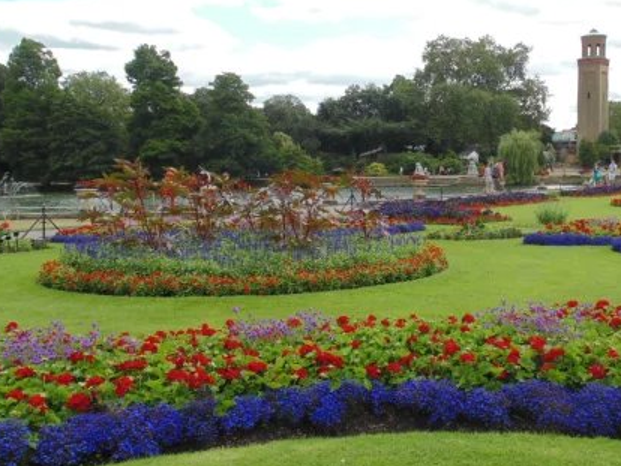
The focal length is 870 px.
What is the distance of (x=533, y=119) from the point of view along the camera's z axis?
241 feet

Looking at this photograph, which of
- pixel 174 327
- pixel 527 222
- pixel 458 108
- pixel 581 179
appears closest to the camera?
pixel 174 327

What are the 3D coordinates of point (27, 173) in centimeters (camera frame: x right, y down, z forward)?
(-1806, -378, 5765)

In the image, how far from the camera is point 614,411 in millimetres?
5094

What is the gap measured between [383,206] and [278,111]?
147ft

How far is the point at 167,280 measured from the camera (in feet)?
36.3

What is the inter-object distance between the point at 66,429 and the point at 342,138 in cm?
5916

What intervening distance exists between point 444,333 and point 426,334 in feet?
0.68

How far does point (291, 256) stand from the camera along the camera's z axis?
39.3ft

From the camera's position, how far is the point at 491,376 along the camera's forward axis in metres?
5.66

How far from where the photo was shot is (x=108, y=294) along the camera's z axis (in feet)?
36.6

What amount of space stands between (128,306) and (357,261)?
3.24 metres

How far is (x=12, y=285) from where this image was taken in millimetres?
12044

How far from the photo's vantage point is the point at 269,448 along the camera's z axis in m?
5.03

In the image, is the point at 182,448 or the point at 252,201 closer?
the point at 182,448

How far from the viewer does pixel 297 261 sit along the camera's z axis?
38.6 ft

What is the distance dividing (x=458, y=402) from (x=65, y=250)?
899cm

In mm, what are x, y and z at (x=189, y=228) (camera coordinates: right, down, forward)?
(-1799, -56, 13238)

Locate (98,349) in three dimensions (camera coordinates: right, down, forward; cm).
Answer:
(-152, 85, 633)

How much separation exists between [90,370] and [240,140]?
45245 millimetres

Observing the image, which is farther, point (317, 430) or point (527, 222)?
point (527, 222)

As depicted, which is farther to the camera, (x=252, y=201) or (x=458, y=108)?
(x=458, y=108)

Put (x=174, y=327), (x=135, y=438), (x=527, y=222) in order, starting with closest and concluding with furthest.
1. (x=135, y=438)
2. (x=174, y=327)
3. (x=527, y=222)
